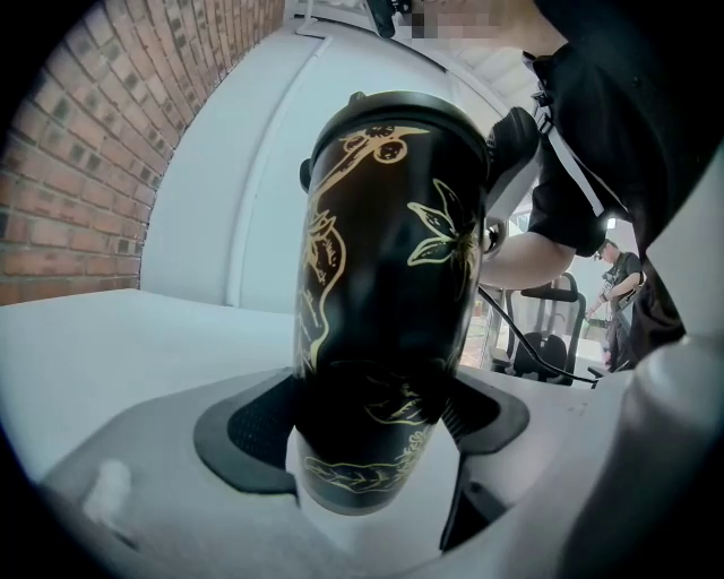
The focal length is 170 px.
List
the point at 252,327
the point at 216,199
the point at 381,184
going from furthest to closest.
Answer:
the point at 216,199 > the point at 252,327 > the point at 381,184

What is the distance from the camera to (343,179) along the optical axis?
67 millimetres

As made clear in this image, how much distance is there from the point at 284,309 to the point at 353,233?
0.52 m

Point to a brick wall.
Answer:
(91,148)

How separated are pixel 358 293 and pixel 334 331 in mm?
20

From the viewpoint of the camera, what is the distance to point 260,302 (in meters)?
0.49

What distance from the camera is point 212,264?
42.1 centimetres

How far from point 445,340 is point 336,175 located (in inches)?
3.53

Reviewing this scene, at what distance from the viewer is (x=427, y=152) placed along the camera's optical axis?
0.06 m

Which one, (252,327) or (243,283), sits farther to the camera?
(243,283)

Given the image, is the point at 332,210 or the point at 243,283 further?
the point at 243,283

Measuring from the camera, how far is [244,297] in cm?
47.0

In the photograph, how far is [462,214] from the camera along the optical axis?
0.223 ft

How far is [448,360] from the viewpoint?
75mm

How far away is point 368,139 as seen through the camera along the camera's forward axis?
0.06 metres

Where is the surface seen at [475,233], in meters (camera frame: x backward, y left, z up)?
(-0.073, -0.054, 0.026)

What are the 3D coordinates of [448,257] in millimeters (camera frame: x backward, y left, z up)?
(-67, -35, 12)

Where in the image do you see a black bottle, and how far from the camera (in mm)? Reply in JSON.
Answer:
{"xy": [385, 261], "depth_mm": 64}
